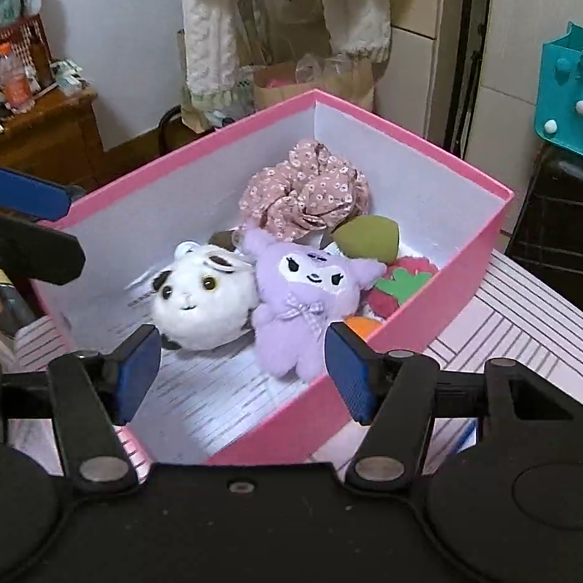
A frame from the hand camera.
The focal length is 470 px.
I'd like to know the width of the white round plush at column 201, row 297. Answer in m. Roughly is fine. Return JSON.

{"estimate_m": 0.08}

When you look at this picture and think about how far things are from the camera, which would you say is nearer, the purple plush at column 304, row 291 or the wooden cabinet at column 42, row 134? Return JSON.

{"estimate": "purple plush"}

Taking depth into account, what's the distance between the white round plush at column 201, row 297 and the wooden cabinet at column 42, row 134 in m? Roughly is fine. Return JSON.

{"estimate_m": 0.89}

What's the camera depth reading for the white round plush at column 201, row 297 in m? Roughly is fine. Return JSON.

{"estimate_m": 0.30}

